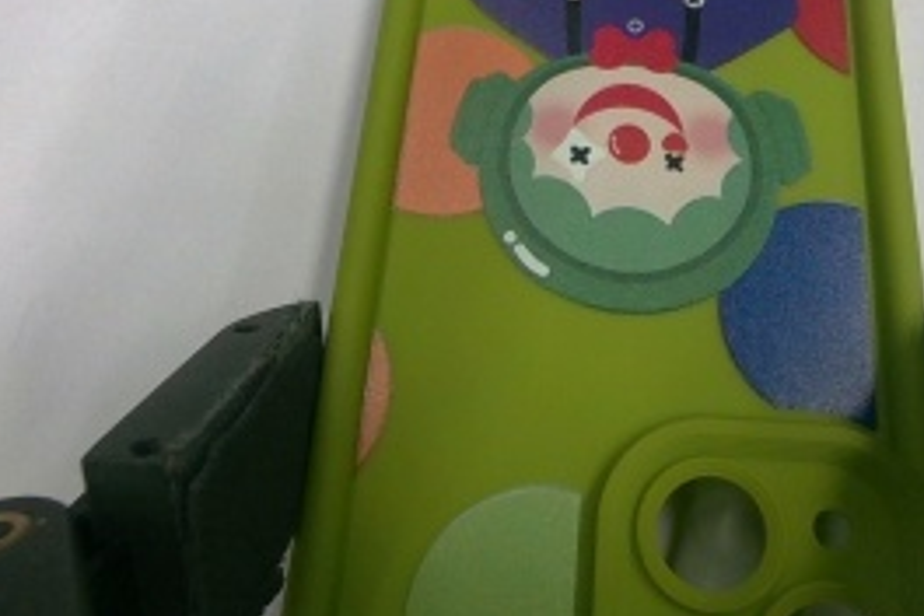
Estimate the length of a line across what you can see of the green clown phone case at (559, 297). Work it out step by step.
Actual span ~ 6.7 cm
Endpoints: (337, 297), (922, 297)
Span in pixels = 922 - 337 = 585 px
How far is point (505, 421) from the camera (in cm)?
8.2
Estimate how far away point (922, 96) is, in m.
0.123
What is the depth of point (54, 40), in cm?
12.1
